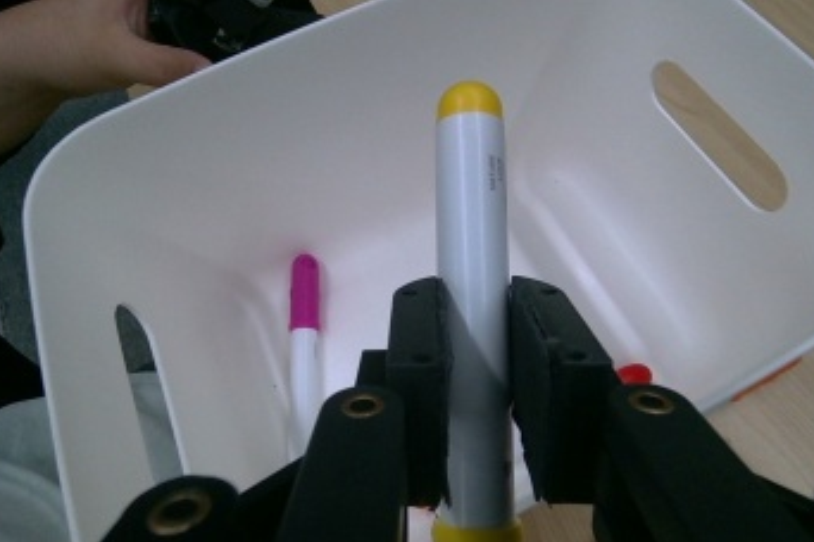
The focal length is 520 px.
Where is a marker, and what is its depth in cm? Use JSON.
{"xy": [470, 124], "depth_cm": 10.9}
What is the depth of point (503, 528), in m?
0.092
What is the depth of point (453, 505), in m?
0.093
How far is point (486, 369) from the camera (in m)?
0.094
